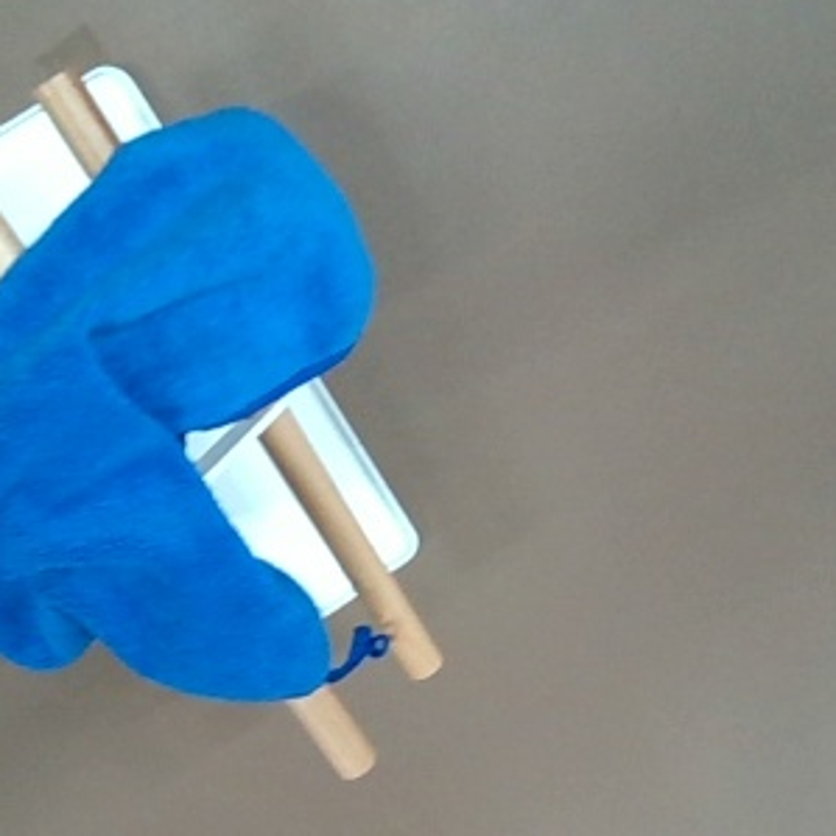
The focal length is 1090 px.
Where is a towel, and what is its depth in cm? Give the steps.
Position in the image: (51, 524)
Endpoints: (93, 641), (173, 127)
Size in pixels = sqrt((173 - 93)^2 + (641 - 127)^2) = 520 px
Physical size: about 15.8 cm
Distance from the camera = focal length * physical size / size in pixels = 1090 * 15.8 / 520 = 33.1 cm
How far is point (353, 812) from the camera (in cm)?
53.6
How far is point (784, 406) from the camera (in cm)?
54.4
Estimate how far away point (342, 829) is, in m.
0.536
